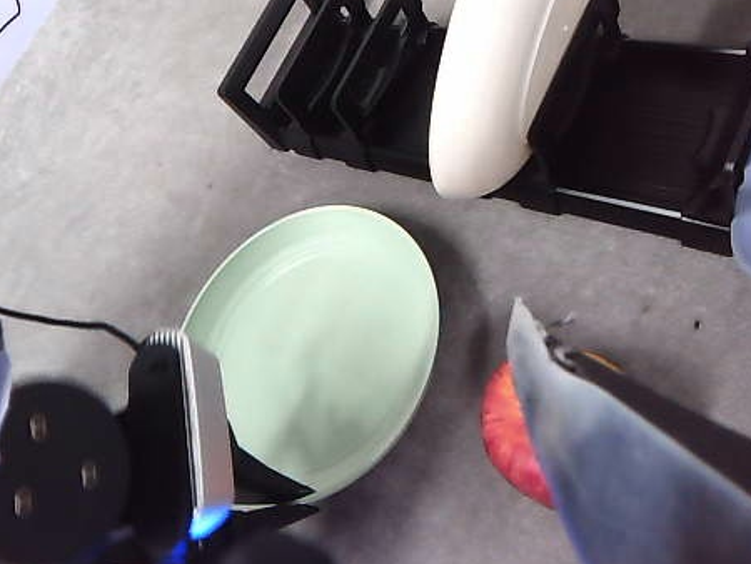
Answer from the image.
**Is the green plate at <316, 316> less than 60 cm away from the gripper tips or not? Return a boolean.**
True

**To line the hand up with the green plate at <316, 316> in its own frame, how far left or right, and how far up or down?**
Right 3.4 cm, then down 17.9 cm

